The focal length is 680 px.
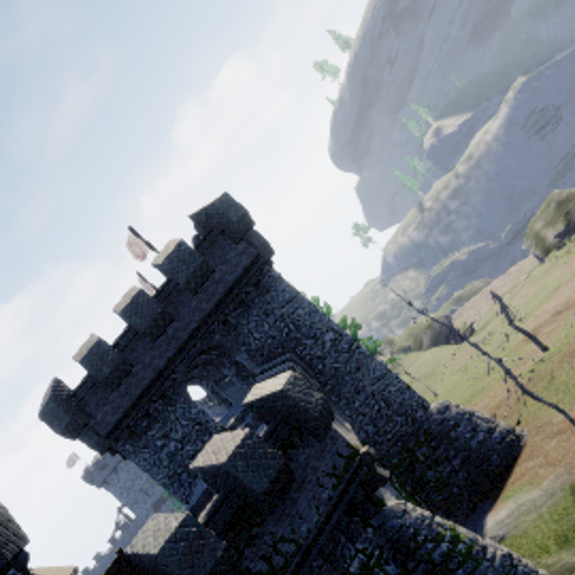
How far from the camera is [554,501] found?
22486 millimetres

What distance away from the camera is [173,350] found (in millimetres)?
27444

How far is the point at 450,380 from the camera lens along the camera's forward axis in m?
57.2

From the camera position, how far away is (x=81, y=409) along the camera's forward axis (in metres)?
26.2

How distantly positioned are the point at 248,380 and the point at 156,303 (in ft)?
33.6

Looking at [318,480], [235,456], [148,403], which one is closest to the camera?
[235,456]

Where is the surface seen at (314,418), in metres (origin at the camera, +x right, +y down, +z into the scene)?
(0.70, 3.68, 18.91)

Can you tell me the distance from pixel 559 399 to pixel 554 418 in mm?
1423

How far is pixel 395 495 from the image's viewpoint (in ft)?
74.8

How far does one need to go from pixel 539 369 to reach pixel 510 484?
8.53 metres

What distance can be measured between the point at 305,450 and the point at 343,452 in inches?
48.8

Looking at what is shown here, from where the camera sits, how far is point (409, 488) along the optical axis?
2694 centimetres

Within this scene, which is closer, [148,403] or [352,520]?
[352,520]

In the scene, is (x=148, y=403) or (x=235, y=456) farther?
(x=148, y=403)

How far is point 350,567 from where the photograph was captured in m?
18.0

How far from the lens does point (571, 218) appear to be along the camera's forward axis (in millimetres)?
71355

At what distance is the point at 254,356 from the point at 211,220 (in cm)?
574

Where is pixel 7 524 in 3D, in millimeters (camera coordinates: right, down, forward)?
(-4281, 3589, 9464)

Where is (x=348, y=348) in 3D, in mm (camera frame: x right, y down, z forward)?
(2385, 2695, 29211)

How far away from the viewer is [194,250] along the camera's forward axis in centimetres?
2788

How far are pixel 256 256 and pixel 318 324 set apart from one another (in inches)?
149

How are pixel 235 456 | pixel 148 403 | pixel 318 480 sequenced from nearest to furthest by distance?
pixel 235 456 → pixel 318 480 → pixel 148 403
